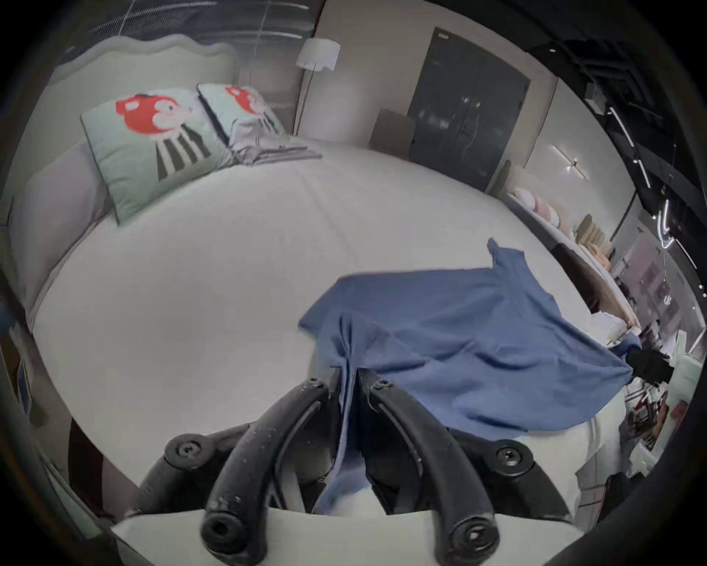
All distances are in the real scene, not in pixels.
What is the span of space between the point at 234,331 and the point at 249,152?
1.983 feet

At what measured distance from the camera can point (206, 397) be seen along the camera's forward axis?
136 mm

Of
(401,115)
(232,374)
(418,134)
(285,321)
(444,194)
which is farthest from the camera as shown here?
(418,134)

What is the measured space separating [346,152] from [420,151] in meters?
2.007

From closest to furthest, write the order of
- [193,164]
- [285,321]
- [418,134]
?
[285,321] < [193,164] < [418,134]

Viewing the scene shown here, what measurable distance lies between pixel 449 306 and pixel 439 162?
287.5 cm

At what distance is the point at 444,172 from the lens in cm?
247.0

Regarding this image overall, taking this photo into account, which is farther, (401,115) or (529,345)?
(401,115)

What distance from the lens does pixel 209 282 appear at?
0.725 feet

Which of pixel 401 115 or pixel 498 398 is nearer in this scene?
pixel 498 398

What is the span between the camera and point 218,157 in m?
0.443

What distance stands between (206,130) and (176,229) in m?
0.377

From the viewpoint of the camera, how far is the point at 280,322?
8.28 inches

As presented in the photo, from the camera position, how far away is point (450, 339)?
224 millimetres

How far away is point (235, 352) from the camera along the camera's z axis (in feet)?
0.572

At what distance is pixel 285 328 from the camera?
0.208m

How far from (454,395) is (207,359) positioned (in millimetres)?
248

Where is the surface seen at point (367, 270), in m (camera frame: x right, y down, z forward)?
(0.019, -0.018, 0.300)

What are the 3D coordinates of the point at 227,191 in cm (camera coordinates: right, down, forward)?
(-28.4, -20.6, 38.8)

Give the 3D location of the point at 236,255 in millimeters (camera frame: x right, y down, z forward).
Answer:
(-164, -38, 263)

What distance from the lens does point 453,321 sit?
0.248 meters

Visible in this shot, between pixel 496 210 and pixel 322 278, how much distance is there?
1.086 meters

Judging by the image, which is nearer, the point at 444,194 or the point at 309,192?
the point at 309,192
